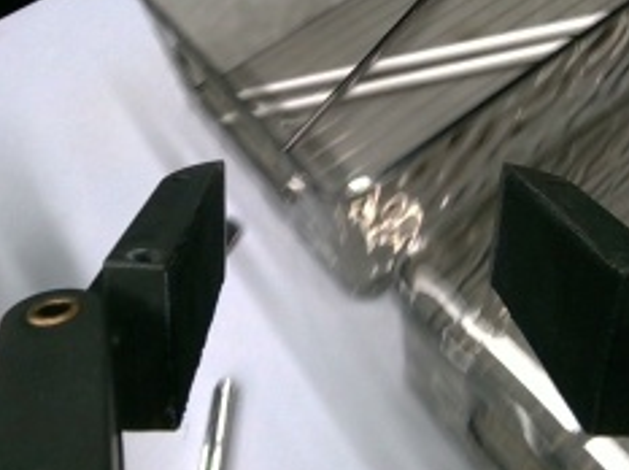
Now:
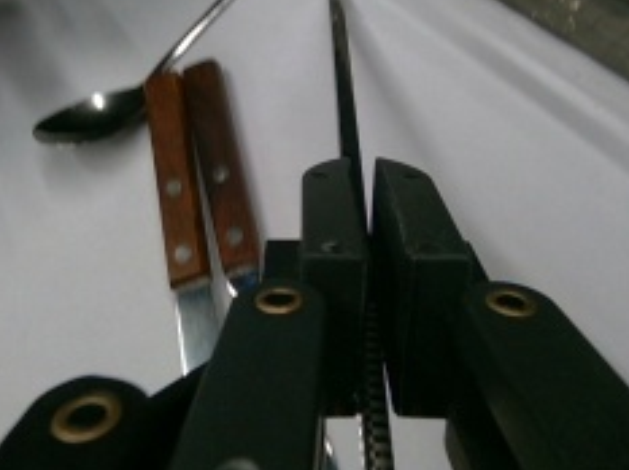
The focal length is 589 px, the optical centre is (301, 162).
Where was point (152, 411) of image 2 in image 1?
on the gripper
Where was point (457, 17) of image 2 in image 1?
[408, 464]
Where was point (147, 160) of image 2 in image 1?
out of view
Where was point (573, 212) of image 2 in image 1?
out of view
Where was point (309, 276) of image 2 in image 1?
on the gripper
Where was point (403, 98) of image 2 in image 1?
out of view
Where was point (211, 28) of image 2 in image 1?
hidden
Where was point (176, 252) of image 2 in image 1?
out of view
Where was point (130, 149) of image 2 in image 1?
out of view
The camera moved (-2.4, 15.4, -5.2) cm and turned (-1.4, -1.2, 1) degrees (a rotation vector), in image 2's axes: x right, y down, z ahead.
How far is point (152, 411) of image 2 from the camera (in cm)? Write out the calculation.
Same point in image 1: it moves with the camera, so can't triangulate
Depth ~ 5.7 cm
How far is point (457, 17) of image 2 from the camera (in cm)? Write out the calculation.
Same point in image 1: (408, 464)
Lens distortion: small
Corrected for the turn = (408, 464) rotated by (1.4, 1.2, -1) degrees = (425, 445)
Disparity in y = 445 - 17 = 428 px
Pixels from centre = 445 - 162 = 283 px
Depth = (focal length * move down - pixels from centre * move ahead) / disparity = (589 * 15.4 - 283 * (-5.2)) / 428 = (9070.6 - (-1471.6)) / 428 = 10542.2 / 428 = 24.6 cm
